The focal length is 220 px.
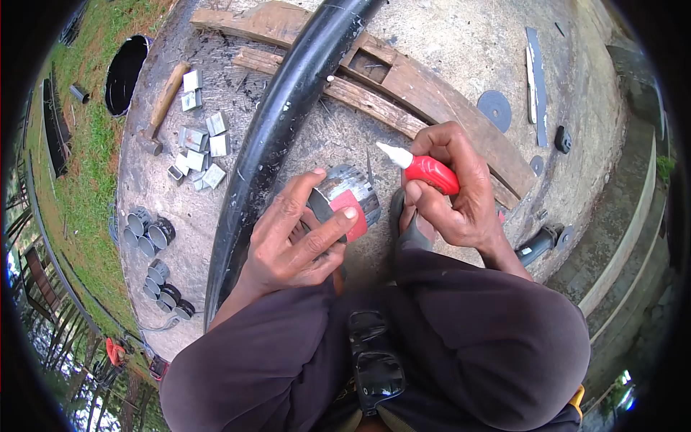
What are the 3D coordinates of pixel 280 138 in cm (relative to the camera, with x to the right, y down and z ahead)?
(-8.3, -10.2, 26.1)

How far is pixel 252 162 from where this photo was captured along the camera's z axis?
0.890 feet

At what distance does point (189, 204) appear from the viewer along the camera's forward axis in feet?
1.35

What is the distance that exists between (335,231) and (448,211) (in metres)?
0.09

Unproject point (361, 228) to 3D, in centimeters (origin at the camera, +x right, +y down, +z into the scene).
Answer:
(1.6, 0.9, 21.6)

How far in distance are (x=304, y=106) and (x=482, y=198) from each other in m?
0.23

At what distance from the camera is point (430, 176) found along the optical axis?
0.542 ft

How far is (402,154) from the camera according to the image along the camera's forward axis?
6.70 inches

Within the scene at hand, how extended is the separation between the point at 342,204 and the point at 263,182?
0.491 feet

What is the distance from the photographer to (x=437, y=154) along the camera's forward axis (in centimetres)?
17.9

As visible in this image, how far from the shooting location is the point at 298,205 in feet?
0.64

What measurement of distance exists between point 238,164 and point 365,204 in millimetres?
193

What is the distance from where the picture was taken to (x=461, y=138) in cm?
14.3

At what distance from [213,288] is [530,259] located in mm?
807

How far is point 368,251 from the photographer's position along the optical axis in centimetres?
49.5

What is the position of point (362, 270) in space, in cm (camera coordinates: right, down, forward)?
(4.1, 12.3, 51.7)

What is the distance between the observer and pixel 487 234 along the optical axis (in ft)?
0.58

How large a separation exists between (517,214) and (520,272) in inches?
13.10
